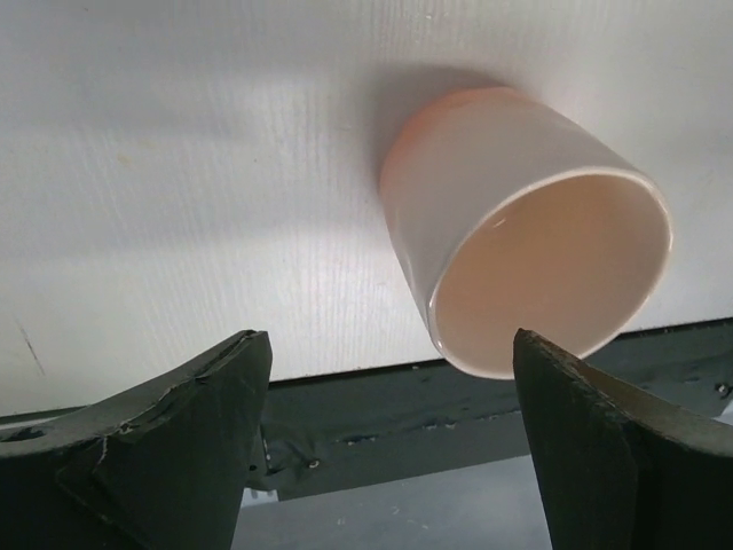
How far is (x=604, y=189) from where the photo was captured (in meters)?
0.169

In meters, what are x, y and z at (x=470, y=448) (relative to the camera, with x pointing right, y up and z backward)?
(0.082, -0.137, -0.383)

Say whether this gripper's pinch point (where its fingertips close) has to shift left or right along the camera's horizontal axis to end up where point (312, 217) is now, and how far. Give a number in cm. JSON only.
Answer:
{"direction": "left", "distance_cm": 3.2}

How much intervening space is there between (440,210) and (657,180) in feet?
0.549

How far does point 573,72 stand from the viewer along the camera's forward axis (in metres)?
0.208

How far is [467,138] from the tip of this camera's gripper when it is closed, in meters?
0.075

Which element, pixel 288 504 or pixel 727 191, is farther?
pixel 288 504

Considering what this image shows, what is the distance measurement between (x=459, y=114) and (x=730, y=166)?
178 mm

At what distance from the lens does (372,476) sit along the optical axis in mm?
376

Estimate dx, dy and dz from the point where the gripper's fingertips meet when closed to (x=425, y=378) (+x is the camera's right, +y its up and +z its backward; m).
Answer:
(0.031, -0.047, -0.170)

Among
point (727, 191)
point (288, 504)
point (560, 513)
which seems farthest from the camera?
point (288, 504)

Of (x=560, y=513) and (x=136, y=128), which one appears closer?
(x=560, y=513)

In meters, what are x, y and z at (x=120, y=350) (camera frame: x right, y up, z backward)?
(-0.124, -0.038, -0.257)

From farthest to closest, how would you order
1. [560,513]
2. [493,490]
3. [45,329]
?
[493,490] > [45,329] > [560,513]

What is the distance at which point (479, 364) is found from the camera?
0.175m

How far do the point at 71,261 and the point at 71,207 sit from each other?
0.028 metres

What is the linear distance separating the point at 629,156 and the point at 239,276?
0.202 meters

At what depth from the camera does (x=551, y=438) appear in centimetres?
10.8

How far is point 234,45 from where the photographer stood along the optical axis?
0.180 m

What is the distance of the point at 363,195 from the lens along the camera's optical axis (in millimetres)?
227

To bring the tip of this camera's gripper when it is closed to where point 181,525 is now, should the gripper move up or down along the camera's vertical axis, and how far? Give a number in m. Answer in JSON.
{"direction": "down", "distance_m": 0.025}

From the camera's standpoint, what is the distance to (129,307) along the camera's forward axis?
0.241 m

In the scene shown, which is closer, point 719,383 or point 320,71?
point 320,71

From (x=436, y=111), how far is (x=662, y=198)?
0.298 feet

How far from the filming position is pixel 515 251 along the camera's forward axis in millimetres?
219

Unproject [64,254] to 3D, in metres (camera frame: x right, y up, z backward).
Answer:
(-0.129, 0.008, -0.218)

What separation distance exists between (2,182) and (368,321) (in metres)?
0.173
